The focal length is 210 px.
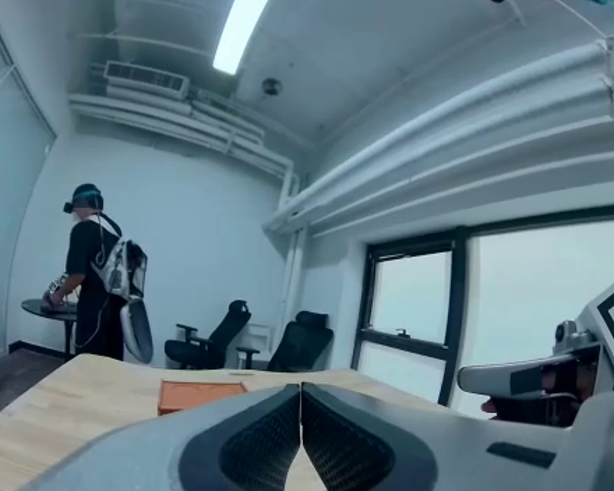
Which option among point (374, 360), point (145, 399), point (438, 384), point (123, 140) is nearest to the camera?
point (145, 399)

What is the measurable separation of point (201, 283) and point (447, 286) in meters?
2.305

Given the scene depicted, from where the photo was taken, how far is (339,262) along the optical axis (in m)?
2.013

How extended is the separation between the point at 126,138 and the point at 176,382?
9.213 ft

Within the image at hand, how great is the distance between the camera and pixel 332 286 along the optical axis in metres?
1.988

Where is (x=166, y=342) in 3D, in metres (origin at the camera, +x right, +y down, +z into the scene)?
(-1.351, 0.901, 1.638)

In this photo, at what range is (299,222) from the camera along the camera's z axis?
2331mm

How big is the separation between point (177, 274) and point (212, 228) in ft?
2.144

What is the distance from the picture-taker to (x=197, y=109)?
197.1 cm

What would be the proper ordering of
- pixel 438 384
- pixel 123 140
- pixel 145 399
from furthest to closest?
1. pixel 123 140
2. pixel 438 384
3. pixel 145 399

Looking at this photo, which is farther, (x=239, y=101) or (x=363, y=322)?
(x=239, y=101)

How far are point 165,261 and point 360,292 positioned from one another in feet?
6.642

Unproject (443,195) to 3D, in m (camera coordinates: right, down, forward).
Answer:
(0.909, -0.354, 1.314)

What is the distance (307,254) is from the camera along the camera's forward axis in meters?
2.556

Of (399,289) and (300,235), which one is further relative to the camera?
(300,235)

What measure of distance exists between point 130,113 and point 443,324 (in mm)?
3423

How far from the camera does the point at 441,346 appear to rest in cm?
121.7

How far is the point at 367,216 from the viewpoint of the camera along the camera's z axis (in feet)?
6.142

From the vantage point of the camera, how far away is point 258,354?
6.802 ft

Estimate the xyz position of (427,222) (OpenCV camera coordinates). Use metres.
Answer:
(0.865, -0.184, 1.441)

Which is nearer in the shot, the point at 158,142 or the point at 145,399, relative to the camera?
the point at 145,399

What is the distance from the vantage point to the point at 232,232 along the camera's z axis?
7.963 ft

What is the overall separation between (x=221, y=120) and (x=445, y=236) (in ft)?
8.070
